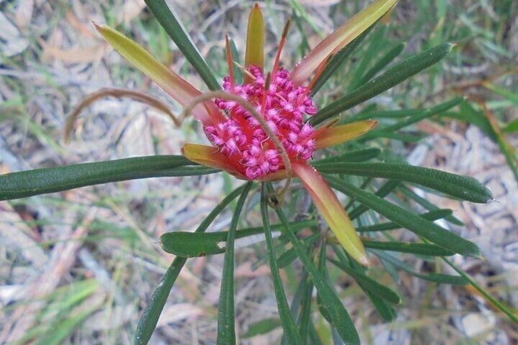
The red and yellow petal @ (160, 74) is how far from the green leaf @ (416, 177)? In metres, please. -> 0.07 m
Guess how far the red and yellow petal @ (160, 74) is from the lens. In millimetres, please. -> 192 mm
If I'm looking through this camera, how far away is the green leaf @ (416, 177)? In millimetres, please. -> 181 mm
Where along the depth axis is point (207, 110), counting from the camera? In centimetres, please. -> 20 cm
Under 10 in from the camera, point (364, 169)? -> Yes
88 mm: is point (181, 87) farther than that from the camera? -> Yes
